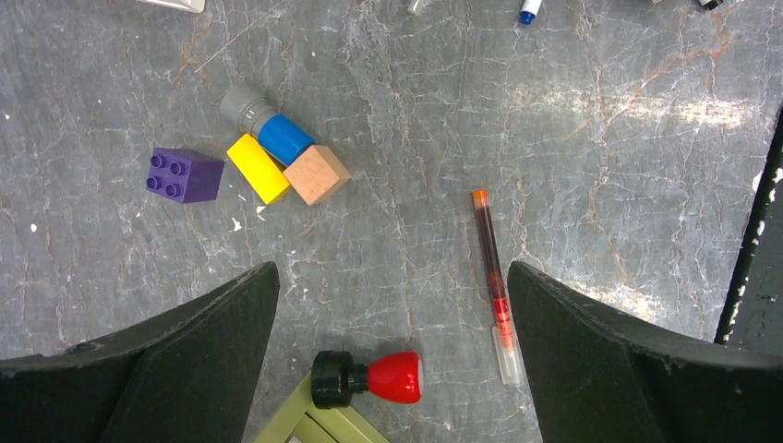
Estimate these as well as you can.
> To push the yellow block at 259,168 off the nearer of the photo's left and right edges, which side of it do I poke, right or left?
Right.
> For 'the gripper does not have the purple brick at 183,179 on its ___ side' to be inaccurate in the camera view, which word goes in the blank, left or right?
Left.
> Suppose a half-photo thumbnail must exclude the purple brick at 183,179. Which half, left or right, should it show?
Right.
